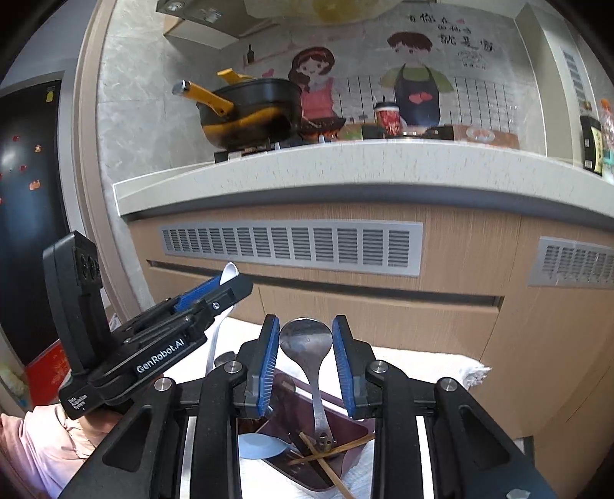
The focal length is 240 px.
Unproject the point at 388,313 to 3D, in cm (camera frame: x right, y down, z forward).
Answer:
(13.6, 8.7, 36.4)

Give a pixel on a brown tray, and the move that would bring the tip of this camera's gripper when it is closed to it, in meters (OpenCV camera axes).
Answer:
[345,430], offset (0.036, 0.122, 0.049)

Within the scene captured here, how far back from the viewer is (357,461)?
0.464ft

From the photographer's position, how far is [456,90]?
536mm

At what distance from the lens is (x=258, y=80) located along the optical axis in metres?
0.451

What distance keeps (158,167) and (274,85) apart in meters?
0.500

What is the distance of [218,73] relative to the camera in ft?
1.417

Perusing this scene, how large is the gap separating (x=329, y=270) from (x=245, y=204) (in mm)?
180

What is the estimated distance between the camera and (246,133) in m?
0.532

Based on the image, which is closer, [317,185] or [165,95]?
[317,185]

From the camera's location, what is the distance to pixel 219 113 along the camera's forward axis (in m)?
0.455

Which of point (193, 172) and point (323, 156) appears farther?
point (193, 172)

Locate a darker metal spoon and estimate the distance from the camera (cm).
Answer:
(309,357), 12.8 cm

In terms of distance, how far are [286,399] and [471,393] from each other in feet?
1.395

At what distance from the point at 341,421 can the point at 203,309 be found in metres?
0.162

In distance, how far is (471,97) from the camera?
1.708ft

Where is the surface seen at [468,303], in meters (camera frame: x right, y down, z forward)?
(0.259, 0.068, 0.308)

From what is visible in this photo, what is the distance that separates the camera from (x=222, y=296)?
0.530 ft
